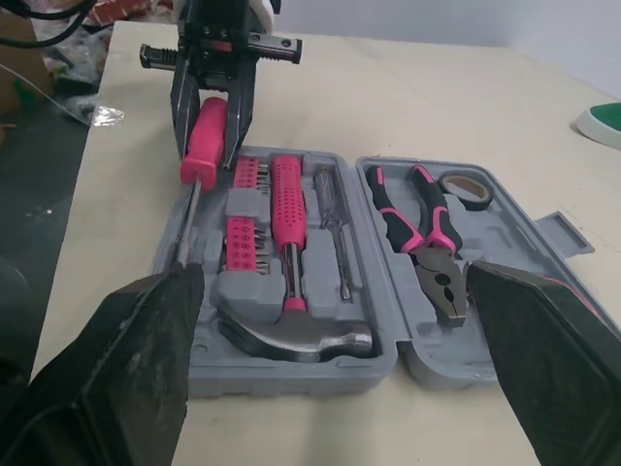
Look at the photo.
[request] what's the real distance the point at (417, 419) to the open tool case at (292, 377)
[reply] 2.4 inches
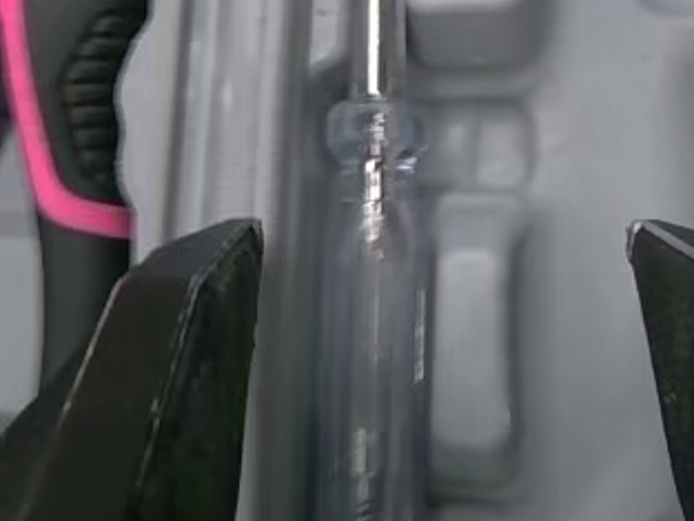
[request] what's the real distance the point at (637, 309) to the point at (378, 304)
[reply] 1.3 inches
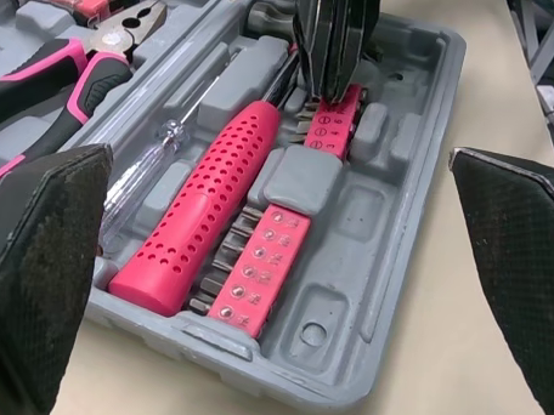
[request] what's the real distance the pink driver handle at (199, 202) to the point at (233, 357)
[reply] 2.1 inches
